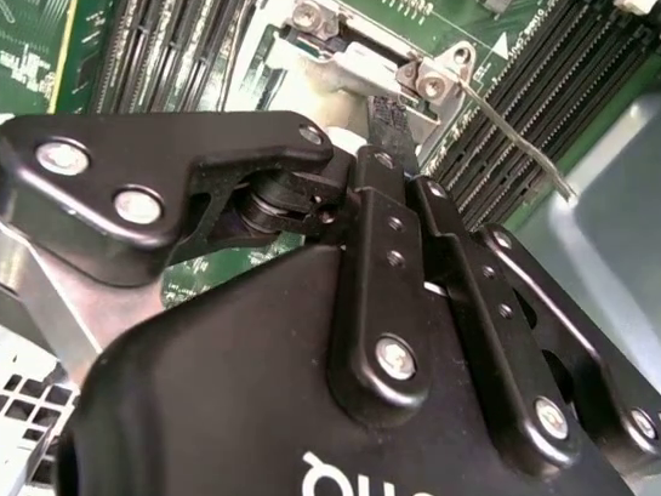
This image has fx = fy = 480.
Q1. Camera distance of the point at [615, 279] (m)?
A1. It's roughly 0.152 m from the lens.

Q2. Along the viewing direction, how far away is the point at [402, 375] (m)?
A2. Roughly 0.068 m.

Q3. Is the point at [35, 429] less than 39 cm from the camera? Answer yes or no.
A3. yes

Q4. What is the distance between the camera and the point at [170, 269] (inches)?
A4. I'd estimate 8.5 in.

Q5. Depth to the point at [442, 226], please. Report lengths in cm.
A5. About 11.6 cm from the camera.

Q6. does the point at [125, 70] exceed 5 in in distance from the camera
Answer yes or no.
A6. yes

